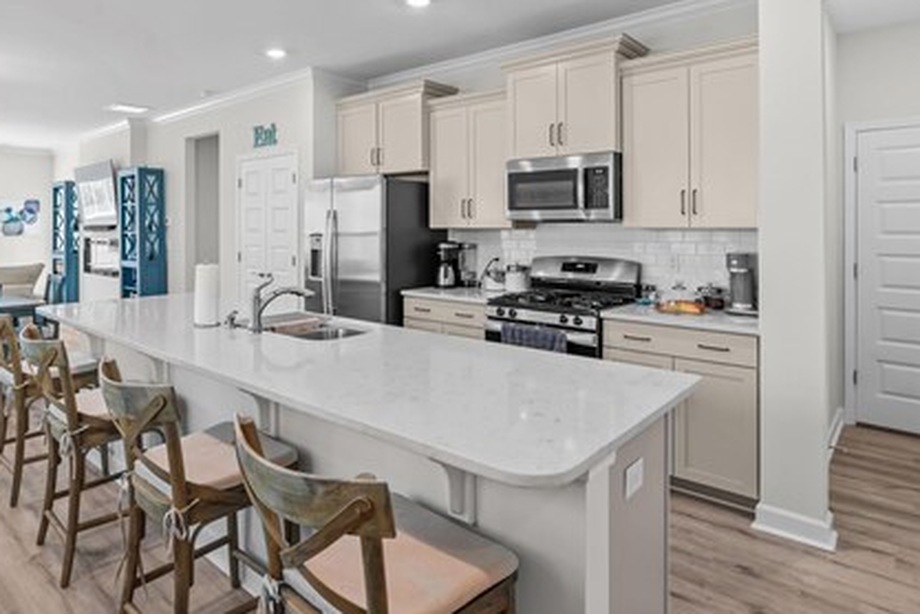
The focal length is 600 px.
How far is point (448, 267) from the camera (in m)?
4.74
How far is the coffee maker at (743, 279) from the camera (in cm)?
331.6
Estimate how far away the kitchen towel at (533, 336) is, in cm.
354.8
